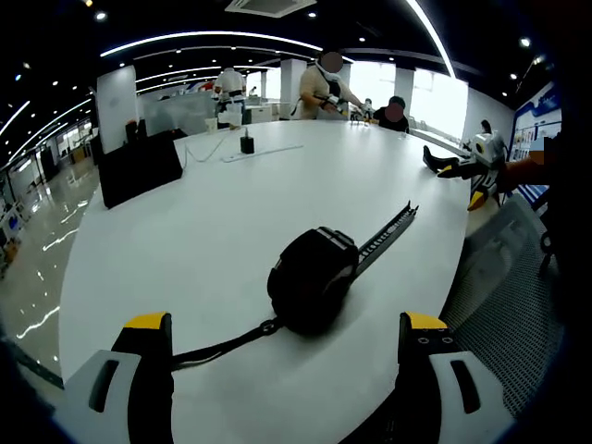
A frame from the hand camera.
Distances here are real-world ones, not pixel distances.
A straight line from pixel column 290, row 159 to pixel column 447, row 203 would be 48.2 cm long.
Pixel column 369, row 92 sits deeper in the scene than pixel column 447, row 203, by 389.4 cm.
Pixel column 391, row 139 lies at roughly 110.3 cm from the camera.
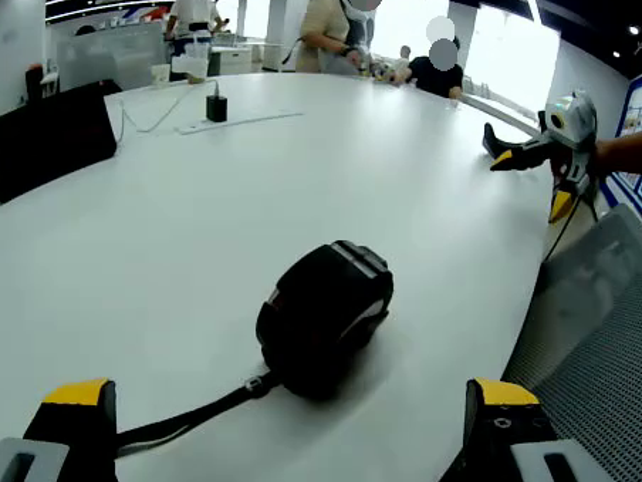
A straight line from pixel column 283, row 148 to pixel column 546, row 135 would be 45.7 cm long.
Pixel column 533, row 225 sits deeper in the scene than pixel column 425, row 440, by 29.3 cm.
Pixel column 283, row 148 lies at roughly 50.2 cm from the camera.
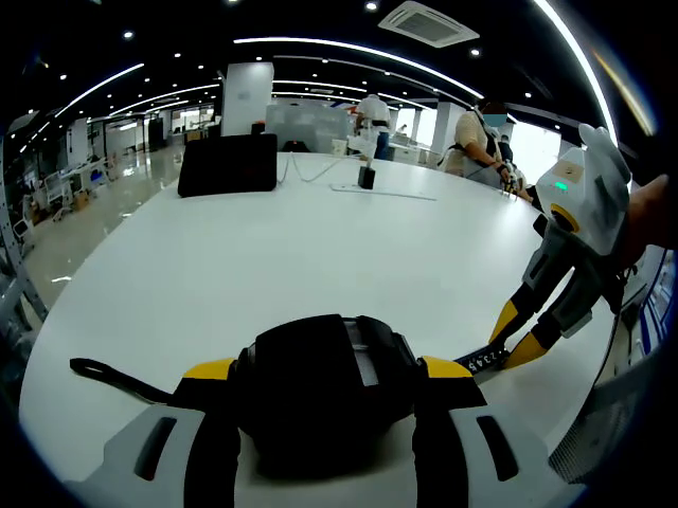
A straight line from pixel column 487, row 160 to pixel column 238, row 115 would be 489.5 cm long.
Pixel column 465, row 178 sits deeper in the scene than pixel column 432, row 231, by 90.4 cm.
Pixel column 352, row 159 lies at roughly 99.2 cm from the camera.
